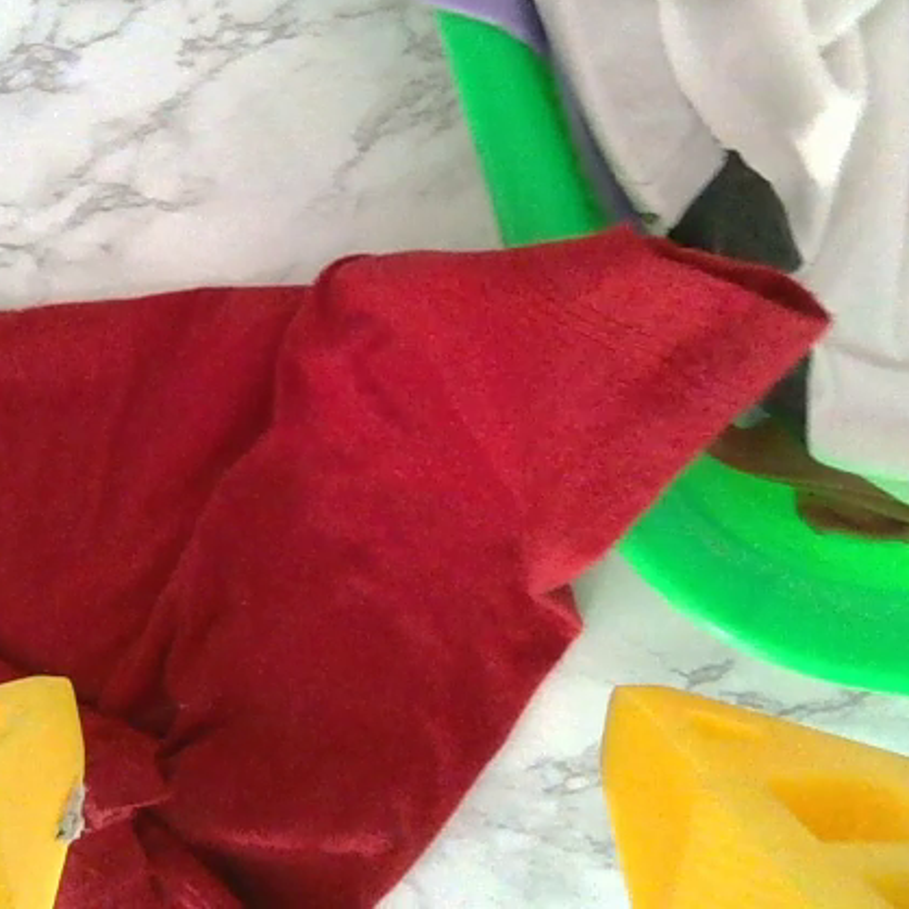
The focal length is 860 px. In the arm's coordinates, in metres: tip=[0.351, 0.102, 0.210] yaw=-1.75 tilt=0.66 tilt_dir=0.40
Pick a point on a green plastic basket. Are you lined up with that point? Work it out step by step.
Green plastic basket: at (514, 146)
Going straight down, the gripper lands at: (583, 570)
Gap right in the picture: about 0.001 m
Gap up in the picture: about 0.102 m
Picture right, in the arm's axes = (cos(yaw), sin(yaw)) = (cos(-1.75), sin(-1.75)) = (-0.178, -0.984)
Picture up, in the arm's axes = (-sin(yaw), cos(yaw)) = (0.984, -0.178)
Move = gap right * picture right + gap up * picture up = 0.001 * (-0.178, -0.984) + 0.102 * (0.984, -0.178) = (0.100, -0.019) m
Target = tip + move = (0.351, 0.102) + (0.100, -0.019) = (0.451, 0.083) m
Distance to move = sqrt(0.100^2 + (-0.019)^2) = 0.102 m
Lined up (within 0.02 m)? 0.102 >= 0.02, so no
